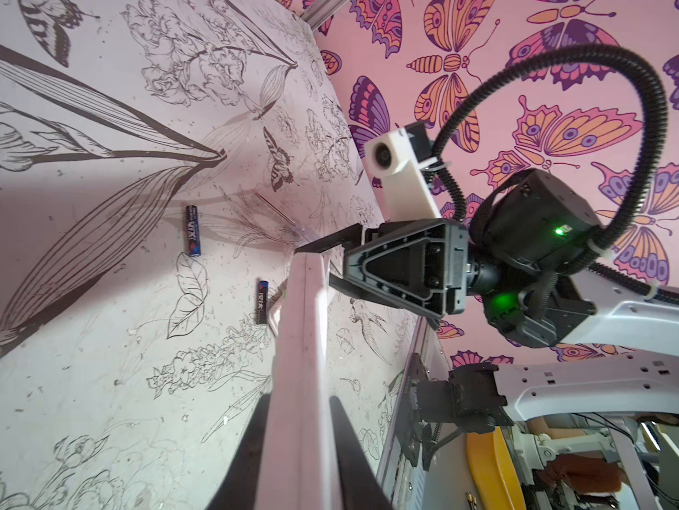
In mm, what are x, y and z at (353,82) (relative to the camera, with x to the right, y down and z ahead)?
(29, -404, 720)

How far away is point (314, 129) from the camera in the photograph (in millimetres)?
521

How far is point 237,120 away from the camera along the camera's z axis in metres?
0.334

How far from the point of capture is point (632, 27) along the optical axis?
21.56 inches

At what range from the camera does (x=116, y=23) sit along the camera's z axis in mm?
223

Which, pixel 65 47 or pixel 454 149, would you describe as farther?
pixel 454 149

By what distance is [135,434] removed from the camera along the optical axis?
16.6 centimetres

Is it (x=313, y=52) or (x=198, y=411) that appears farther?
(x=313, y=52)

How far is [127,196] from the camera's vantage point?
196mm

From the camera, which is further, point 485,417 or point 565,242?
point 485,417

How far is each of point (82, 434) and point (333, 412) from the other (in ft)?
0.548

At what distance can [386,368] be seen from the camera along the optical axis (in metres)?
0.514

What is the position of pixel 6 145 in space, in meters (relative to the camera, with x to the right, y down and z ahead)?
(-0.197, -0.061, 0.140)

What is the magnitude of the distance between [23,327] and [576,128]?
82.2cm

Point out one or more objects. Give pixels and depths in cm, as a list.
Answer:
- white remote control [300, 353]: 8.6 cm

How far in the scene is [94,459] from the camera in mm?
146

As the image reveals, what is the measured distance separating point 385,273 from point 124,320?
191 millimetres

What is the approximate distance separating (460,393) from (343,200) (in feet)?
1.177
